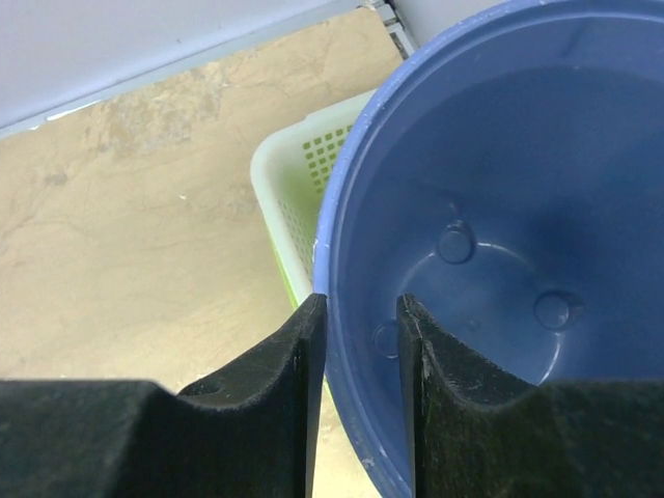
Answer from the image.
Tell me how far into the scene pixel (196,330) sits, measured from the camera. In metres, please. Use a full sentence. Looking through the camera, pixel (196,330) is about 0.452 metres away.
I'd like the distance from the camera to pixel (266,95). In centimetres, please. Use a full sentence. The camera is separated from pixel (266,95) by 51.1 centimetres.
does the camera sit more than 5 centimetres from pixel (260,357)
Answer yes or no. yes
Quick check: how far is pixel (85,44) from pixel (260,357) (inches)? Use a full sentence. The vector from pixel (85,44) to pixel (260,357) has a length of 19.8 inches.
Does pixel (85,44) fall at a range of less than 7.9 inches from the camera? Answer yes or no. no
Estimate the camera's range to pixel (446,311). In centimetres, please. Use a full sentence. Pixel (446,311) appears at a camera distance of 22.2 centimetres.
